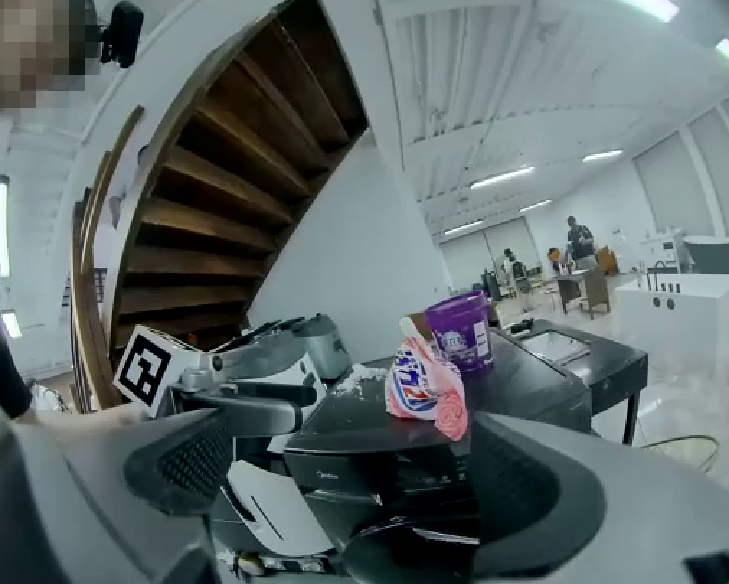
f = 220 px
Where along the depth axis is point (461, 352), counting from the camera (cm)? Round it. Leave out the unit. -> 50
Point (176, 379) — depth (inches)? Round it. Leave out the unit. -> 6
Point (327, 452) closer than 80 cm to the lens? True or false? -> True
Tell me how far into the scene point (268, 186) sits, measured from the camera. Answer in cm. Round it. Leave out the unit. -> 138
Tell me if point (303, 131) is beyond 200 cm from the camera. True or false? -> False
